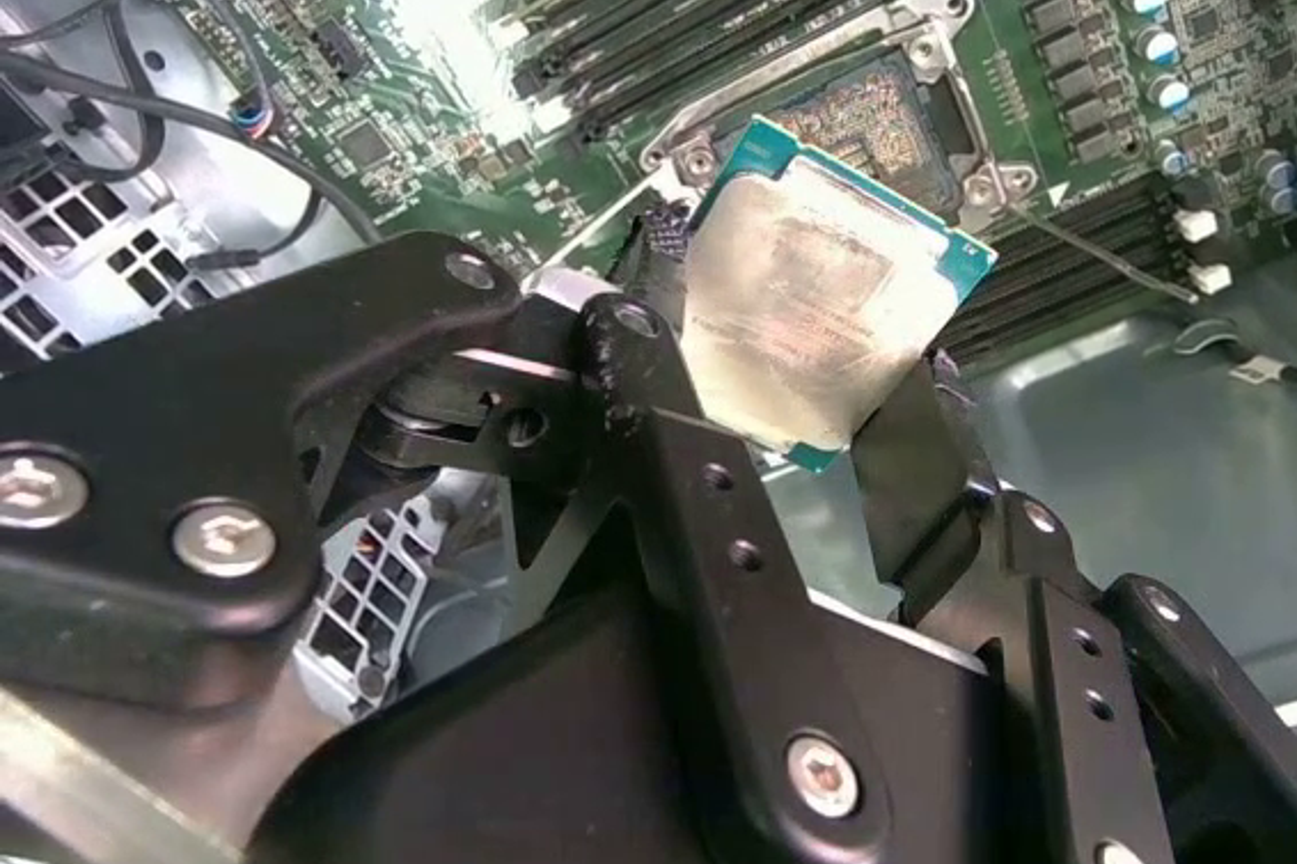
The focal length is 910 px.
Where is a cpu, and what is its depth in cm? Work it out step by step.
Position in the image: (803, 310)
Edges: (688, 238), (910, 366)
Apparent size = √((910 - 688)² + (366 - 238)²) = 256 px
Actual size ≈ 4.2 cm
Distance from the camera = focal length × actual size / apparent size = 910 × 4.2 / 256 = 14.9 cm
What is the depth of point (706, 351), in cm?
14.9
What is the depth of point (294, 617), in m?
0.060
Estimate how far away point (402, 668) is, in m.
0.342
